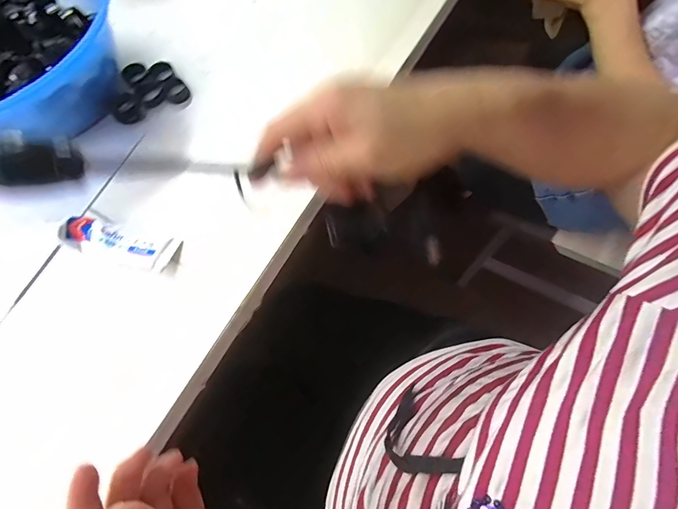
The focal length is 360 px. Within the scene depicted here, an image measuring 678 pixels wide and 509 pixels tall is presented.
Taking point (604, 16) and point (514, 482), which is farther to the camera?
point (604, 16)

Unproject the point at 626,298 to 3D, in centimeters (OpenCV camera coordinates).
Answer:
(18.0, 2.8, 22.7)

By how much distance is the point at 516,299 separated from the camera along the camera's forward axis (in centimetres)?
99.0

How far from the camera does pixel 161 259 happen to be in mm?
328

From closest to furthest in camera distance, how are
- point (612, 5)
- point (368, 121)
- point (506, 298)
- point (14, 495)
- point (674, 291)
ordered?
point (368, 121), point (674, 291), point (14, 495), point (612, 5), point (506, 298)

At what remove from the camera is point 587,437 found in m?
0.210

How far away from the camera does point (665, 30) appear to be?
0.396m

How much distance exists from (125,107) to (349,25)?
29.1 cm

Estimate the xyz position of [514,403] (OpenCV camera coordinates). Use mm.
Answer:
(121, 103, 250)

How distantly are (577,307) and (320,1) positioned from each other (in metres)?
0.805

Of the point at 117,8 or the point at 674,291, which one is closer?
the point at 674,291

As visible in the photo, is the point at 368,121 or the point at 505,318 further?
the point at 505,318

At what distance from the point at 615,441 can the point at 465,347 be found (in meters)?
0.223

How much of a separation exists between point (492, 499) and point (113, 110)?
18.71 inches

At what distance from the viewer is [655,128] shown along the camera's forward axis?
0.244 m

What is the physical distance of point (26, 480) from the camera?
11.68 inches

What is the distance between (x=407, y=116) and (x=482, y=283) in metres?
0.931

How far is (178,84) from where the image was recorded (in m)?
0.410

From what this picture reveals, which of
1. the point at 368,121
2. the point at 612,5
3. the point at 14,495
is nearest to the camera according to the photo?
the point at 368,121

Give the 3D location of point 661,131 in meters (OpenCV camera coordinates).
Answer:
(0.218, -0.083, 0.245)

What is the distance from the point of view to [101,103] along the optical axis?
0.373 m

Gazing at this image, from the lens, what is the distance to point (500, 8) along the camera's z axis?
0.682 m

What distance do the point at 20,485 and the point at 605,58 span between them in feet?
2.472
